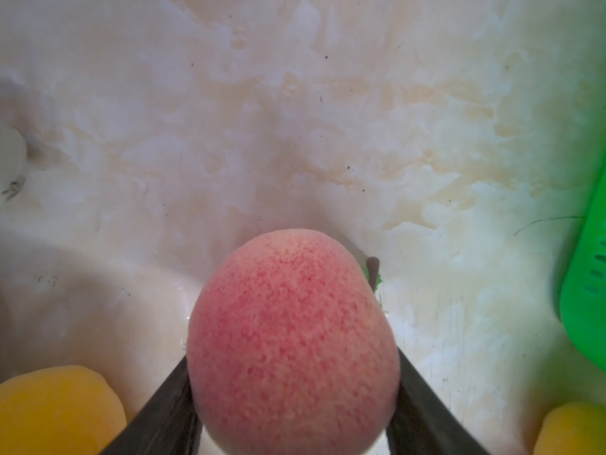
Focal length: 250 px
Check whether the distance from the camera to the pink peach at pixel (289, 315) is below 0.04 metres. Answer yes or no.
no
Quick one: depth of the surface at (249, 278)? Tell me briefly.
Estimated at 0.069 metres.
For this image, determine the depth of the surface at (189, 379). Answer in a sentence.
Its depth is about 0.069 metres.
